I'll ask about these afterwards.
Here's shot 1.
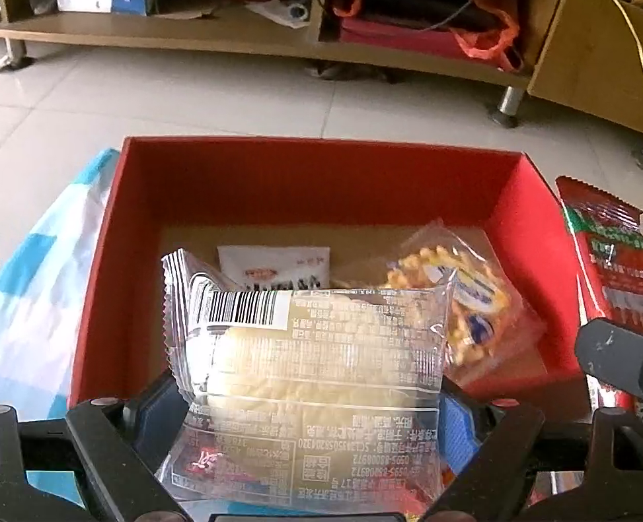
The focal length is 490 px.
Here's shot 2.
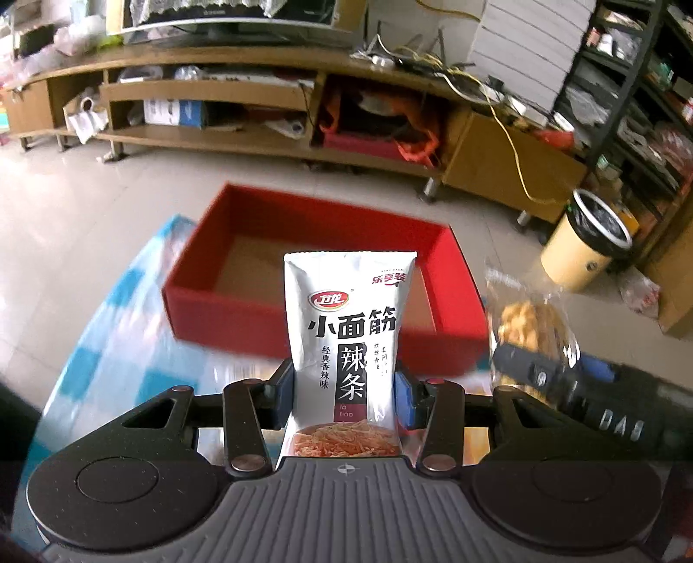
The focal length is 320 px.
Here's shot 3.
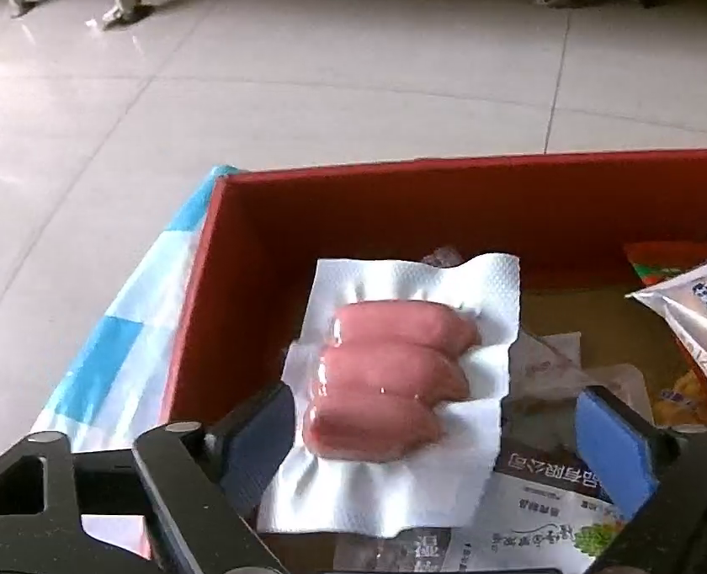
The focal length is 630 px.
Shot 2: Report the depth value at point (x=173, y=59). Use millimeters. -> 614 mm
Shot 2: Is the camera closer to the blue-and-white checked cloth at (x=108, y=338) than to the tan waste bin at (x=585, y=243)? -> Yes
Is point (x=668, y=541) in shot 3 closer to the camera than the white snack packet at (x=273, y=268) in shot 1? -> Yes
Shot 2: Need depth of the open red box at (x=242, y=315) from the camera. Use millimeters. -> 242 mm
